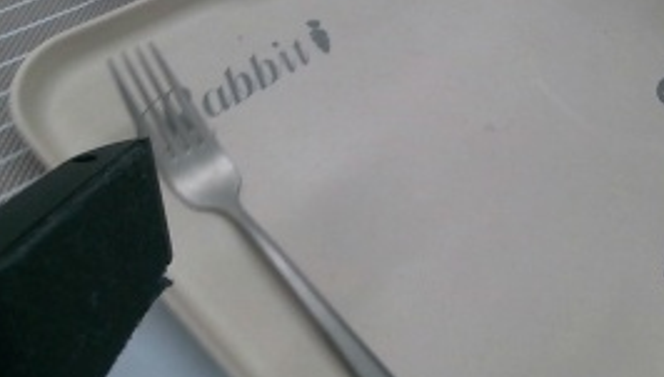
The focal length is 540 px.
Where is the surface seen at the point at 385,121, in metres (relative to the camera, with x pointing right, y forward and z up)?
(0.024, 0.235, 0.029)

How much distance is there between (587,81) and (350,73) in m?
0.124

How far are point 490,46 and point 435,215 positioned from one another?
4.17 inches

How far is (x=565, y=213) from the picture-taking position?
0.225 m

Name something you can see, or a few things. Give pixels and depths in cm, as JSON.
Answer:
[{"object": "fork", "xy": [278, 263], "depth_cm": 19.5}, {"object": "tray", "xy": [502, 166], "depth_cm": 23.2}]

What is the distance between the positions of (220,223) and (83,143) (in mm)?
59

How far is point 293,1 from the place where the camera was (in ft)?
0.858

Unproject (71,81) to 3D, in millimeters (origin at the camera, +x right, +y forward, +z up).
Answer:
(-100, 221, 41)

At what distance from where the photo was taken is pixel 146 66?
9.05 inches

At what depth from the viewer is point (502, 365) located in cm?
18.7

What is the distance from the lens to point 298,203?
209 millimetres

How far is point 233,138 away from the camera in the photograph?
21.9 centimetres

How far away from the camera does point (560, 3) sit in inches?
11.62

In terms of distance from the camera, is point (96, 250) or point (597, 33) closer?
point (96, 250)

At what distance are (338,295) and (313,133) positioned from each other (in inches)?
2.75

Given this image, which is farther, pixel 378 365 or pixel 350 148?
pixel 350 148

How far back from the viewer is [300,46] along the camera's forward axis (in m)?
0.249

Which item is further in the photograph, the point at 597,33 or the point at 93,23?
the point at 597,33
